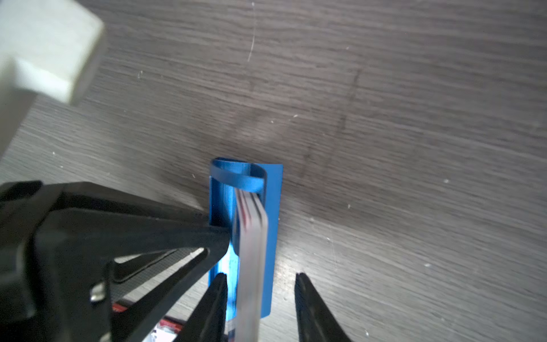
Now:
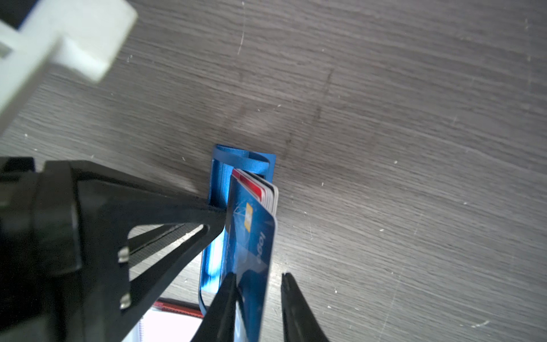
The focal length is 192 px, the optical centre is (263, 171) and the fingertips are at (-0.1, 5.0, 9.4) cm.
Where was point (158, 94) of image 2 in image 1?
[167, 109]
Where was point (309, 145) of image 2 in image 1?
[332, 161]
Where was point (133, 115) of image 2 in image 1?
[144, 132]
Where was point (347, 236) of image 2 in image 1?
[381, 270]
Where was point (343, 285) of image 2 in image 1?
[377, 328]
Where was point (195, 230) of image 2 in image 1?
[193, 254]
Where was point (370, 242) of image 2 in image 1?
[411, 279]
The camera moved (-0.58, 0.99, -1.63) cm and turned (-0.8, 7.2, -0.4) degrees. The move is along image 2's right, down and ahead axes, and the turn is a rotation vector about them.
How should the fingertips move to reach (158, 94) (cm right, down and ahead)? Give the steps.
Match in image 1: (167, 109)
Lens distortion: small
With the camera's turn undone = (167, 109) rotated by (0.8, -7.2, 0.4) degrees = (135, 100)
Disparity in x = 135 - 158 = -23 px
Pixels from centre = 135 - 263 = -128 px
Depth = (focal length * move right - pixels from centre * move ahead) / disparity = (192 * (-0.58) - (-128) * (-1.63)) / (-23) = (-111.36 - 208.64) / (-23) = -320 / (-23) = 13.9 cm
Right of the camera: about -7.6 cm
Down from the camera: about -5.3 cm
Offset = (right, down, depth) - fingertips = (-7.6, -5.3, 13.9) - (-0.1, 5.0, 9.4) = (-7.5, -10.3, 4.5) cm
Is that point where the fingertips would close? no
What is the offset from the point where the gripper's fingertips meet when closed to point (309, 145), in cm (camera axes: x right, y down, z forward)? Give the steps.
Match in image 1: (332, 161)
Lens distortion: small, but non-square pixels can throw off triangulation
Estimated depth: about 13.4 cm
Right of the camera = (x - centre x) * depth / focal length = (309 - 263) * 13.4 / 192 = 3.2 cm
Down from the camera = (y - centre y) * depth / focal length = (145 - 171) * 13.4 / 192 = -1.8 cm
Offset = (right, down, depth) - fingertips = (3.2, -1.8, 13.4) - (-0.1, 5.0, 9.4) = (3.3, -6.8, 4.0) cm
Is that point where the fingertips would close? no
